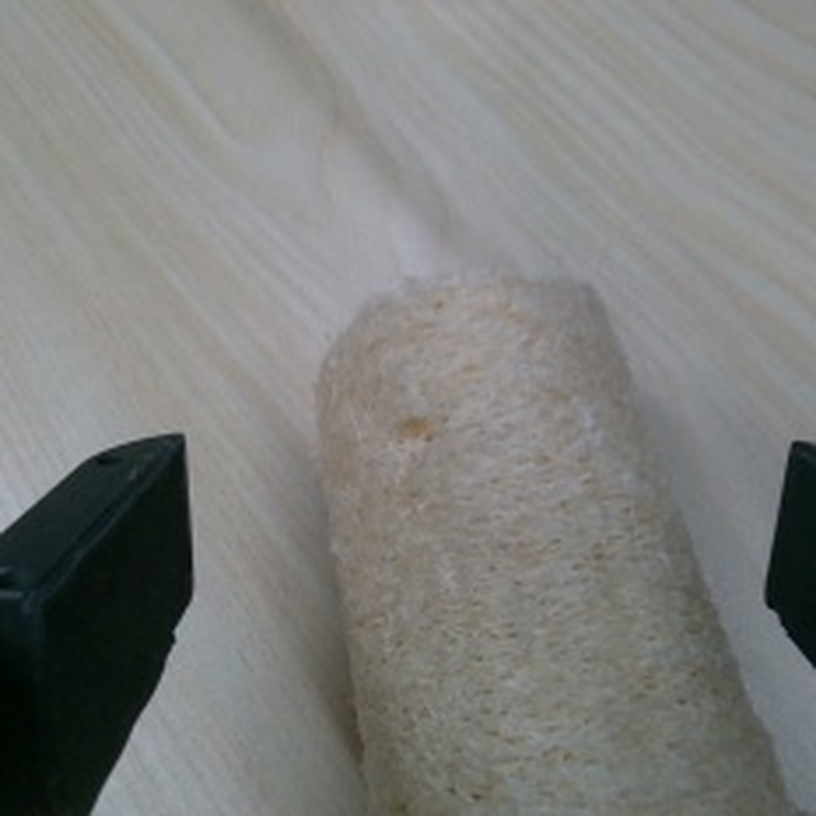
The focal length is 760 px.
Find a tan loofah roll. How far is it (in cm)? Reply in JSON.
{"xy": [558, 726], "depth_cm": 7.8}
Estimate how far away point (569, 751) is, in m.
0.076
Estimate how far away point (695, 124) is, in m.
0.175
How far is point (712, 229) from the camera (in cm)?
16.3
